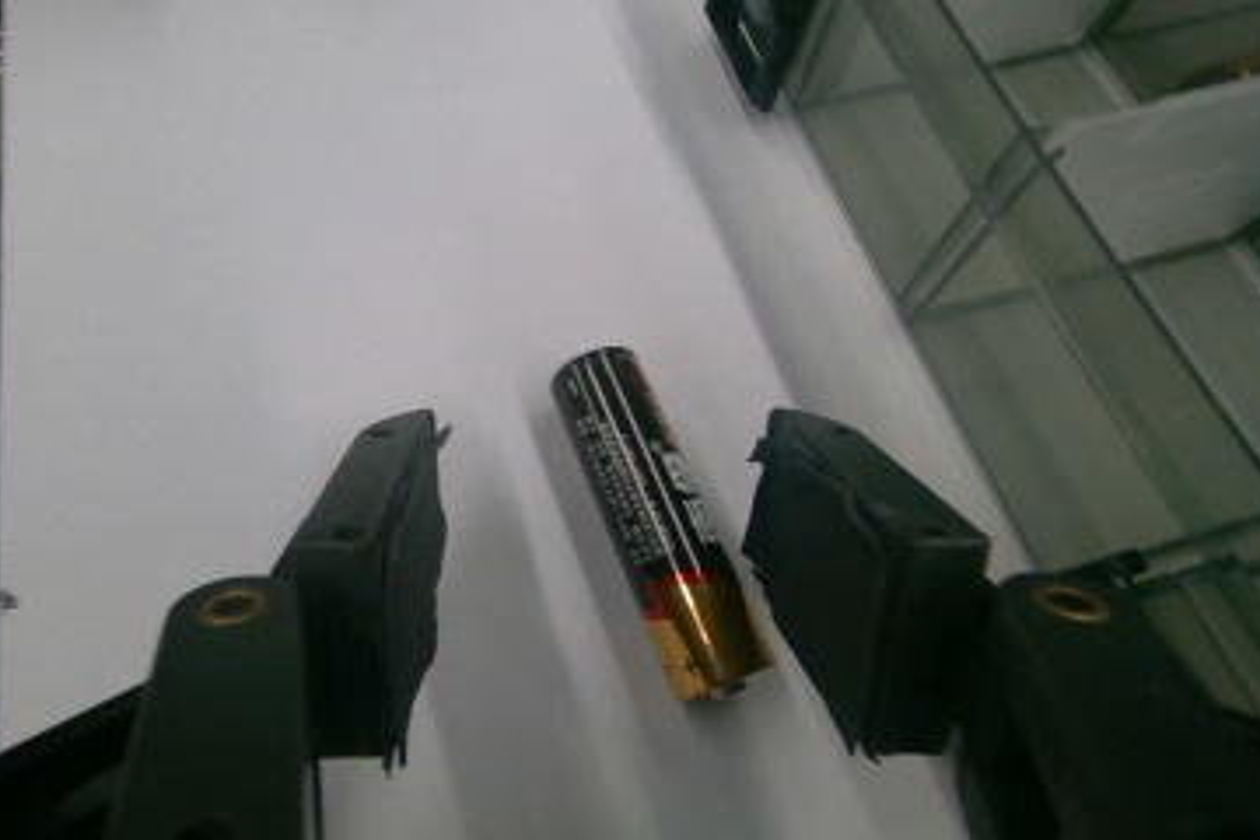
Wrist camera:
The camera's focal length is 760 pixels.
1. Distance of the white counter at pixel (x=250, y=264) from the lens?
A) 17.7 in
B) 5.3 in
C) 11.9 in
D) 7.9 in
B) 5.3 in
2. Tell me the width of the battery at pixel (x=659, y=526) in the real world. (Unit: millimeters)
13 mm.
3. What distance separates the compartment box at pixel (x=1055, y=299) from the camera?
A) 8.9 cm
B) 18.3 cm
A) 8.9 cm
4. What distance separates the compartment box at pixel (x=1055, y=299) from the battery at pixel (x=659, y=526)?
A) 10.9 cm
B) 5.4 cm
B) 5.4 cm
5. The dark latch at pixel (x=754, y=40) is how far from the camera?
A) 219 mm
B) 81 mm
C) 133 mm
C) 133 mm
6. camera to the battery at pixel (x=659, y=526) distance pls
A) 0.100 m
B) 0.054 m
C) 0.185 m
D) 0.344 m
A) 0.100 m
